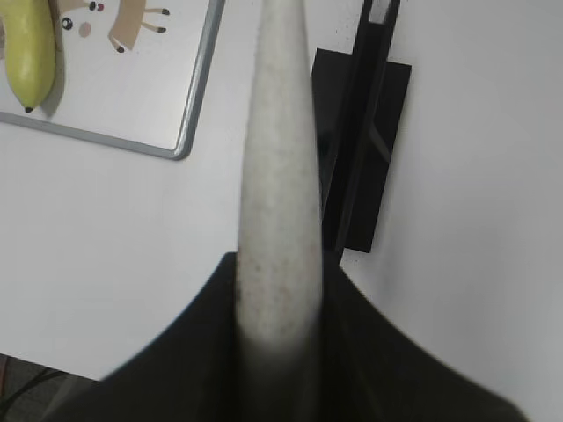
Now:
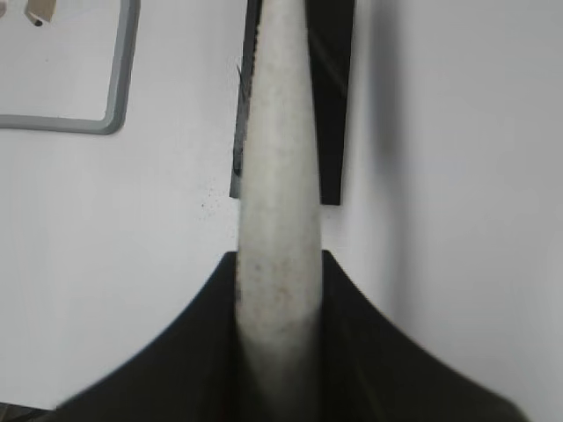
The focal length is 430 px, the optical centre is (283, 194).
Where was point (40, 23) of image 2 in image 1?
[123, 50]
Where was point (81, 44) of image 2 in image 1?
[159, 76]
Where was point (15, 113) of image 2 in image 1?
[95, 130]
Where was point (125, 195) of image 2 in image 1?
[187, 216]
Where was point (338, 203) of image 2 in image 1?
[368, 251]
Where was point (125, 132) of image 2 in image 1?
[190, 160]
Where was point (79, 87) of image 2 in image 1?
[155, 116]
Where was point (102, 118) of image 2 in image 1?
[173, 148]
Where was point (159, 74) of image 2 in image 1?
[226, 113]
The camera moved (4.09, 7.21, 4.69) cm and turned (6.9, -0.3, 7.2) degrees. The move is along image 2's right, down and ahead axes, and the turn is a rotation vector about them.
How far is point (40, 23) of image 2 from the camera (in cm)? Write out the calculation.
In image 1: (123, 50)
Lens distortion: small
With the camera's turn undone = (123, 50) rotated by (-6.9, 0.3, -7.2) degrees = (117, 126)
Disparity in y = 126 - 23 = 103 px
Pixels from centre = 126 - 194 = -68 px
Depth = (focal length * move down - pixels from centre * move ahead) / disparity = (430 * 7.21 - (-68) * 4.69) / 103 = (3100.3 - (-318.92)) / 103 = 3419.22 / 103 = 33.2 cm
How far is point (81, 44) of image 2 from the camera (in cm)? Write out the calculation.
In image 1: (159, 76)
Lens distortion: small
With the camera's turn undone = (159, 76) rotated by (-6.9, 0.3, -7.2) degrees = (154, 146)
Disparity in y = 146 - 44 = 102 px
Pixels from centre = 146 - 194 = -48 px
Depth = (focal length * move down - pixels from centre * move ahead) / disparity = (430 * 7.21 - (-48) * 4.69) / 102 = (3100.3 - (-225.12)) / 102 = 3325.42 / 102 = 32.6 cm
